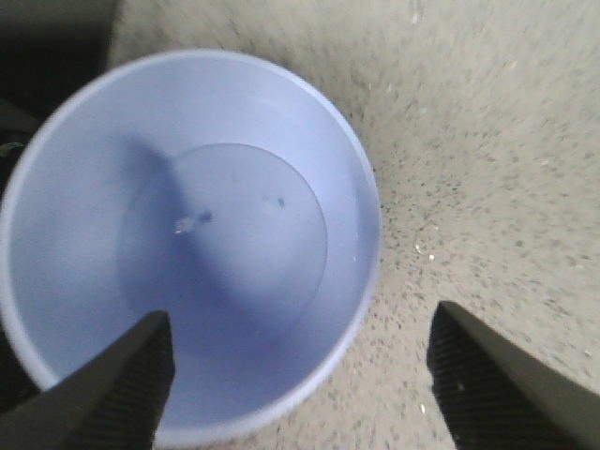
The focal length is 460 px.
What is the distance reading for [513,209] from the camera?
24.2 cm

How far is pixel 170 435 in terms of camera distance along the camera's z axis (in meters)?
0.163

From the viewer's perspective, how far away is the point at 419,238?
0.794 feet

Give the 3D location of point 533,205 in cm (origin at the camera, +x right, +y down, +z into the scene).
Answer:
(12.1, -0.5, 24.2)

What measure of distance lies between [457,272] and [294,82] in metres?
0.128

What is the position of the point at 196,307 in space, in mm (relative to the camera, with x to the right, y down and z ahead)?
(-53, 46, 229)

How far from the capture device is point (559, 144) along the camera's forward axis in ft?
0.814

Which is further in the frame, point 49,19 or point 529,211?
point 49,19

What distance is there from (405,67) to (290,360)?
17.3 centimetres

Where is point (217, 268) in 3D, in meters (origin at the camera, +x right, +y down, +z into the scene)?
(-0.044, 0.027, 0.236)

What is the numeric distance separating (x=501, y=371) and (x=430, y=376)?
15.7 cm

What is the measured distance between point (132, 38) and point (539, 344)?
0.922 ft

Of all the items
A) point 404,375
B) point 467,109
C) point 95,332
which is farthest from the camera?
point 467,109

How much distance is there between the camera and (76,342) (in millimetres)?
190

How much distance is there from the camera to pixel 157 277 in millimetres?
231

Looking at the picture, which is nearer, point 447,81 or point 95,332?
point 95,332

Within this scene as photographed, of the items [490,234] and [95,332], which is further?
[490,234]

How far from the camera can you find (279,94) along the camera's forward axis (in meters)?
0.193

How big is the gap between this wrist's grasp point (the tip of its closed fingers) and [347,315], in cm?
6.4

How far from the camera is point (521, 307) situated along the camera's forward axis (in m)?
0.232

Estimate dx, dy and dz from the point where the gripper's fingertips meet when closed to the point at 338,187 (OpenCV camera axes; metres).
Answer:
(0.015, -0.044, 0.082)

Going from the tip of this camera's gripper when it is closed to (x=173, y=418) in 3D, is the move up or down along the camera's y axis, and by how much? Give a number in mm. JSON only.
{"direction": "down", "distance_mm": 44}

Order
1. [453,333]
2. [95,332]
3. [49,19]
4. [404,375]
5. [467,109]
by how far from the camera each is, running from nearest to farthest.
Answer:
[453,333] → [95,332] → [404,375] → [467,109] → [49,19]

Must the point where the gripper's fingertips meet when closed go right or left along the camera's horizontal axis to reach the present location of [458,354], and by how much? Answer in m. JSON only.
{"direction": "right", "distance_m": 0.033}

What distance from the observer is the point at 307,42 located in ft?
0.888

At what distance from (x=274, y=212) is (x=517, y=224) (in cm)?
12.6

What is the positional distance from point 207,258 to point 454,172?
139 mm
